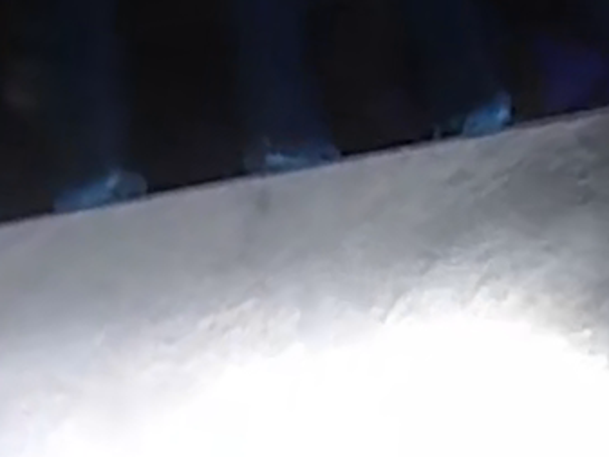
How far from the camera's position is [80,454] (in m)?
0.506

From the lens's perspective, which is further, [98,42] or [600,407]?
[98,42]

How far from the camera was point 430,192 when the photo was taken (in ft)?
1.812

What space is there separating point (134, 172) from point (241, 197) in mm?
78

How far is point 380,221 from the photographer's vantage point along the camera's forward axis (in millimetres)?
548

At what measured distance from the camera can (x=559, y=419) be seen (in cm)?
51.4

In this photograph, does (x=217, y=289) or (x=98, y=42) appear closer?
(x=217, y=289)

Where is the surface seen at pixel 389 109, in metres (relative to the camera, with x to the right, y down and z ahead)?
(0.043, -0.060, 0.633)

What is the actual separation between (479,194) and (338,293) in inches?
3.00

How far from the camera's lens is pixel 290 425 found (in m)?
0.515

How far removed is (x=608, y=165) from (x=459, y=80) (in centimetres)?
11.0

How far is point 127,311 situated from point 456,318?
137 millimetres

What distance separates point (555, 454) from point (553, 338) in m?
0.046

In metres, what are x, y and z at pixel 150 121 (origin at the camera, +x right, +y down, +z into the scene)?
(-0.076, -0.053, 0.629)

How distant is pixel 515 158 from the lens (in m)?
0.556

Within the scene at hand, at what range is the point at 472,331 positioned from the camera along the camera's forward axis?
20.60 inches

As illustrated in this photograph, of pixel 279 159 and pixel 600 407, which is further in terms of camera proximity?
pixel 279 159

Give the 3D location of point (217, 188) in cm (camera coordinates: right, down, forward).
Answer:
(-3.8, -1.8, 56.6)

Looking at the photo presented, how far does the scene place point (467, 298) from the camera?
52.9cm

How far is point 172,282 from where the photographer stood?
543 millimetres

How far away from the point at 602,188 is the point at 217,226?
0.168 metres
